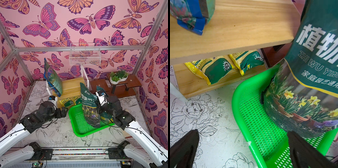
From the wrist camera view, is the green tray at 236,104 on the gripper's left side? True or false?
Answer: true
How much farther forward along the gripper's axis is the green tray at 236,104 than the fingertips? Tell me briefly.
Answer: 11.0 centimetres or so.
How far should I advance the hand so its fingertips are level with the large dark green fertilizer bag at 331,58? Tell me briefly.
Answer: 7.8 centimetres in the pointing direction.
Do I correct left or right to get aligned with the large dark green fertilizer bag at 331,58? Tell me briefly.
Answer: Right for the large dark green fertilizer bag at 331,58.
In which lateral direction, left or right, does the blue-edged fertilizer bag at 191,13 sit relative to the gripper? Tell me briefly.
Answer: Left.
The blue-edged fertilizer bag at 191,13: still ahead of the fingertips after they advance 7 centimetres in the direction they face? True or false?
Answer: false
